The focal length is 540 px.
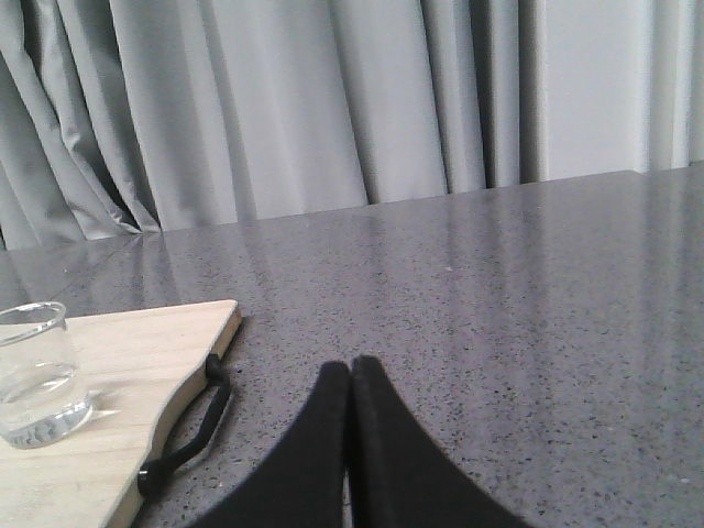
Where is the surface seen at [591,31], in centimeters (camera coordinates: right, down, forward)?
(29.0, -27.3, 67.0)

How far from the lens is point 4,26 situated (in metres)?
0.66

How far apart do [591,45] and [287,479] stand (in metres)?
0.74

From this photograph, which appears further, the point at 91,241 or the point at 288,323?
the point at 91,241

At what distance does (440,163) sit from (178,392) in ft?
1.68

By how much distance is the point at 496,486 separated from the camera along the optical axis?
23.3cm

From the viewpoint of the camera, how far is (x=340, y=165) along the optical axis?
732mm

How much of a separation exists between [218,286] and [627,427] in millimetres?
374

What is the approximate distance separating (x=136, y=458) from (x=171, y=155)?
546 millimetres

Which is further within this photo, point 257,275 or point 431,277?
point 257,275

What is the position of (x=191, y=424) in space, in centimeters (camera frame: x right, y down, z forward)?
(-9.3, 9.7, 30.7)

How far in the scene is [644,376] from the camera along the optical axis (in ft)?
0.96

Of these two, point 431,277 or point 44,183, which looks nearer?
point 431,277

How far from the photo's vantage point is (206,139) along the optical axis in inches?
29.29

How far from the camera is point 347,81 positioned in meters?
0.71

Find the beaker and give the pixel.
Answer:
(39, 375)

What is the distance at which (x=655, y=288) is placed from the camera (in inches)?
15.27

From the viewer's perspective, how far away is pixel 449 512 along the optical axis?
0.06 m
